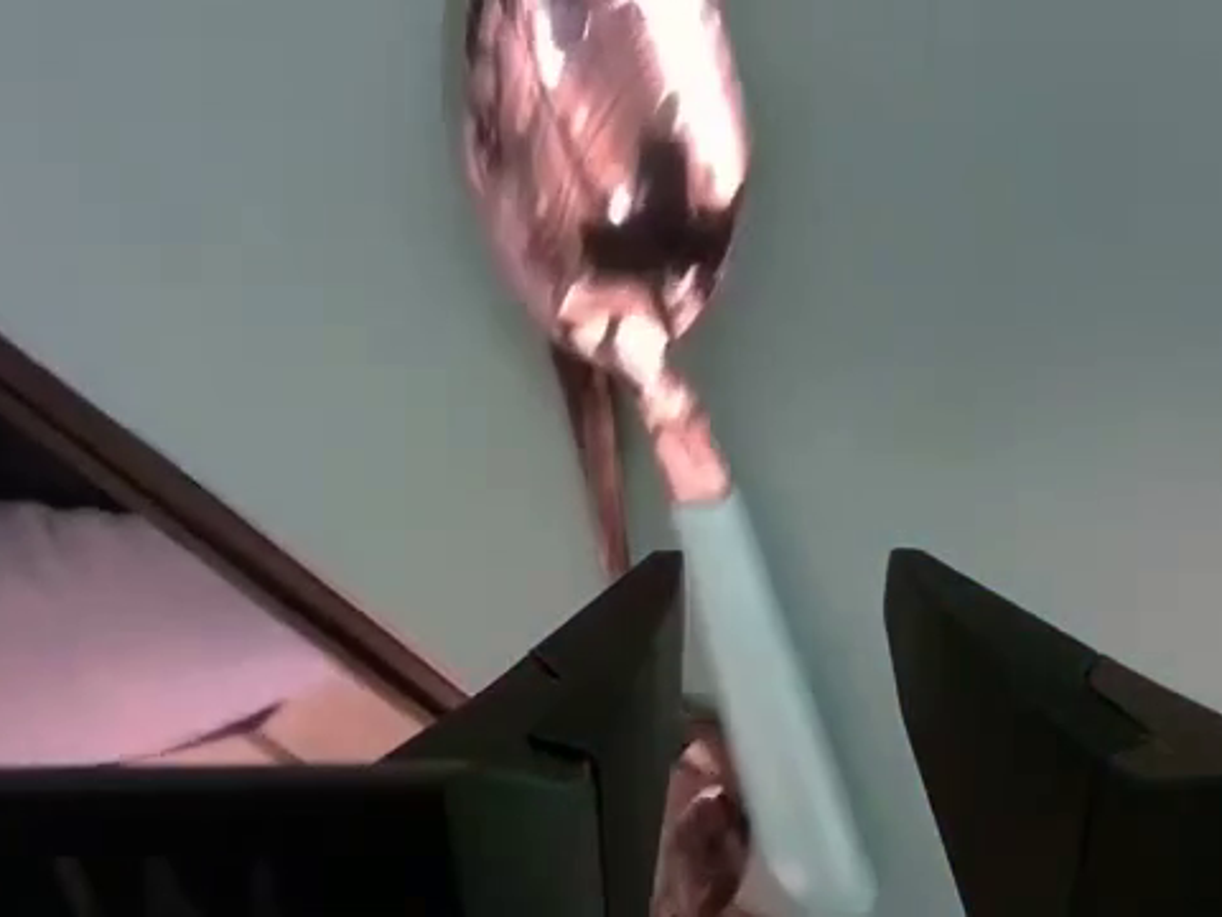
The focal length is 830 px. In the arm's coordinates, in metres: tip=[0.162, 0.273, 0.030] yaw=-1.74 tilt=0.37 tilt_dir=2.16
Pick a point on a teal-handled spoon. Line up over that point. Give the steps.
Teal-handled spoon: pixel (678, 383)
Where the gripper would land: (842, 493)
Gap right in the picture: about -0.024 m
Gap up in the picture: about 0.019 m
Picture right, in the arm's axes = (cos(yaw), sin(yaw)) = (cos(-1.74), sin(-1.74)) = (-0.168, -0.986)
Picture up, in the arm's axes = (-sin(yaw), cos(yaw)) = (0.986, -0.168)
Move = gap right * picture right + gap up * picture up = -0.024 * (-0.168, -0.986) + 0.019 * (0.986, -0.168) = (0.023, 0.020) m
Goal = tip + move = (0.162, 0.273) + (0.023, 0.020) = (0.185, 0.293) m
Length of the move = sqrt(0.023^2 + 0.020^2) = 0.030 m
Lined up before moving (within 0.02 m)? 0.030 >= 0.02, so no
